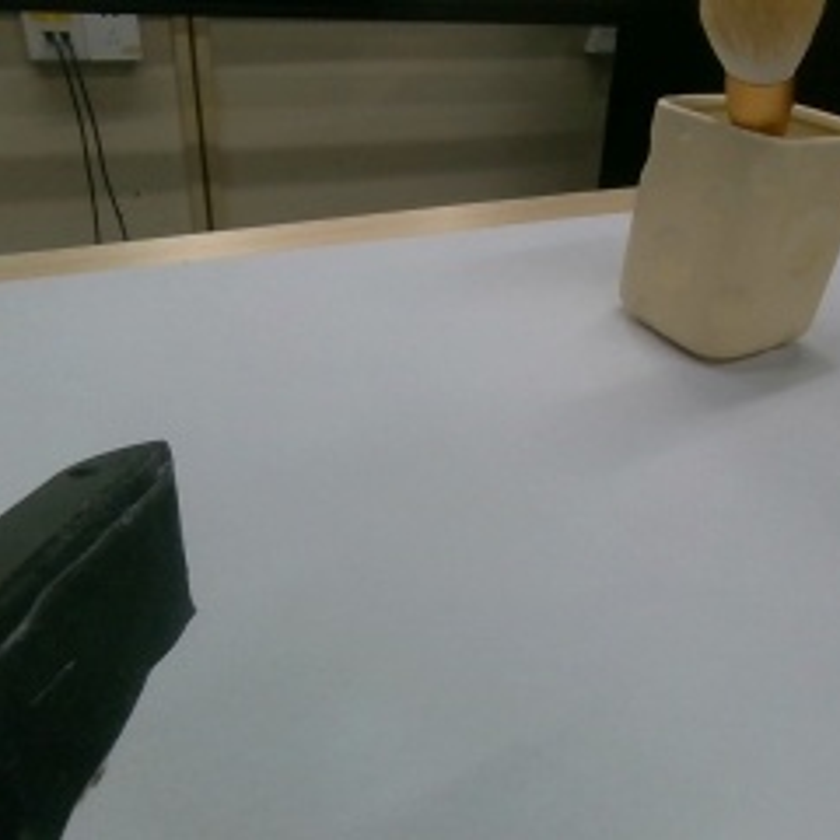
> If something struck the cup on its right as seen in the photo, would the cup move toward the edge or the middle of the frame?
the middle
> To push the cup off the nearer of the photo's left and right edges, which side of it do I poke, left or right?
left
